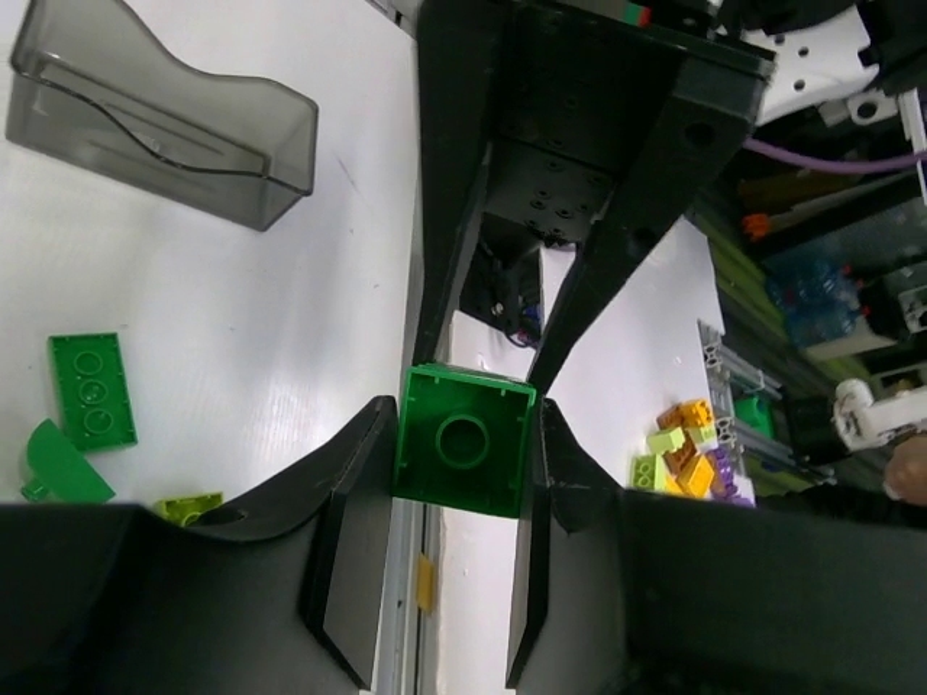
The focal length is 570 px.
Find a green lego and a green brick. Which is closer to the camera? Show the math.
Green lego: at (465, 420), depth ~ 14.0 cm
Green brick: at (63, 474), depth ~ 26.0 cm
Comparison: 14.0 < 26.0
Answer: green lego
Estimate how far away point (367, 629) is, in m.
0.108
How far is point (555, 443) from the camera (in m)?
0.109
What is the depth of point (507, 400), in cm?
13.8
